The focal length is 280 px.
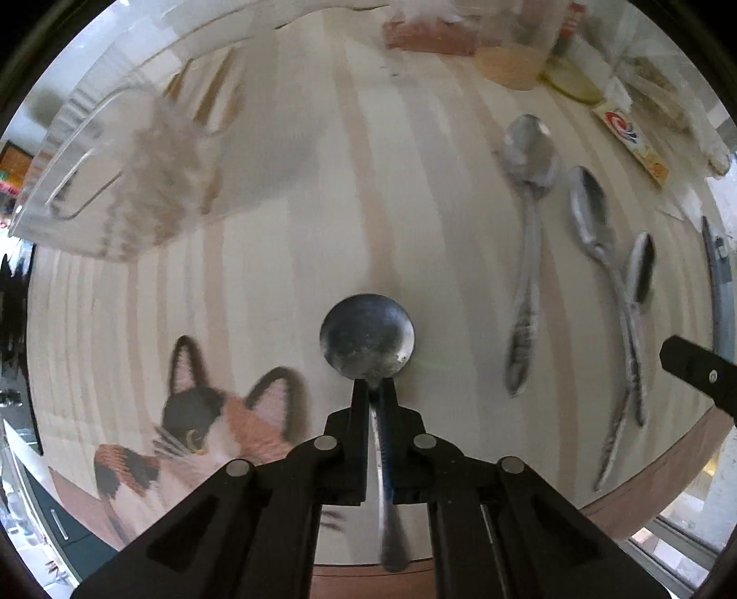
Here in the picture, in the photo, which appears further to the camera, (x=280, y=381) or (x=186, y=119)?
(x=186, y=119)

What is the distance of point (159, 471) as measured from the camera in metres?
0.133

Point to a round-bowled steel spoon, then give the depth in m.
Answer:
(367, 343), 0.124 m

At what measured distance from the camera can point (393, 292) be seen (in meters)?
0.131

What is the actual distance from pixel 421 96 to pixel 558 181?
10.1cm

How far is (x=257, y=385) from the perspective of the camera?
133 mm

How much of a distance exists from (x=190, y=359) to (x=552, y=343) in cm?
19.7

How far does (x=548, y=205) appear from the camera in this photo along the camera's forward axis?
0.128 m

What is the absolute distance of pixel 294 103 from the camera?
14.9 cm

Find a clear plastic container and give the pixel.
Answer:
[115,175]

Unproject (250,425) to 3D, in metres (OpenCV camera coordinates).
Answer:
(-0.063, 0.059, 0.131)

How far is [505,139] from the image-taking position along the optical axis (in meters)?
0.127

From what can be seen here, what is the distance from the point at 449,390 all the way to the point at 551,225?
0.104m

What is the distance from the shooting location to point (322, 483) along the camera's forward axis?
0.065m

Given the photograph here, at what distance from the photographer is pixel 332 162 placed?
0.463ft

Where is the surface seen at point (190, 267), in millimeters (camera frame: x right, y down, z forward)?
(-109, -28, 144)

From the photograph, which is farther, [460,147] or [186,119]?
[186,119]

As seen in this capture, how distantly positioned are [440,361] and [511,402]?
43 mm
